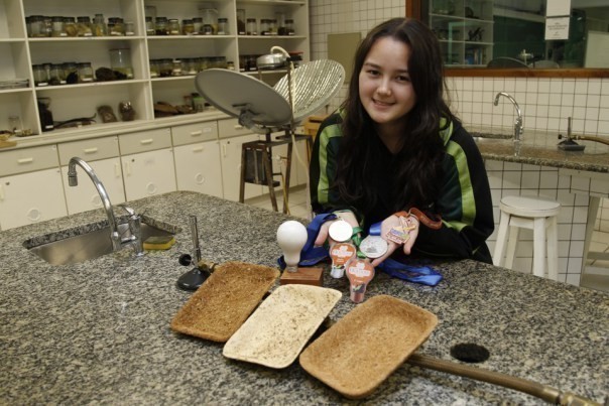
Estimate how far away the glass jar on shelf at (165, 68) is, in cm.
433.6
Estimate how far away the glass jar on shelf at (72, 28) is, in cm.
375.4
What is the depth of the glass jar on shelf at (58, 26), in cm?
370.9
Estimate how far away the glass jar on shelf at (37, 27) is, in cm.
363.3
